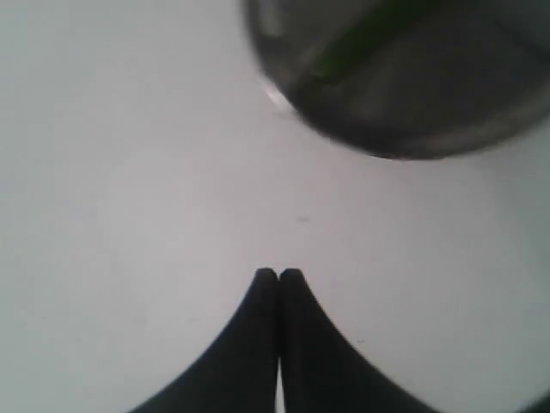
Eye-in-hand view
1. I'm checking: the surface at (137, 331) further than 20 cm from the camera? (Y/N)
Y.
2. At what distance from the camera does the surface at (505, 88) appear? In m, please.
Roughly 0.31 m.
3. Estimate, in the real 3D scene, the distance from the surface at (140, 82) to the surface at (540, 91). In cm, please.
~29 cm
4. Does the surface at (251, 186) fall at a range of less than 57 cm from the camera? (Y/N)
Y.
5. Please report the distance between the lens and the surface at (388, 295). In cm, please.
About 32 cm from the camera.
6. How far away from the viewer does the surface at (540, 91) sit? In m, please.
It's roughly 0.31 m from the lens.
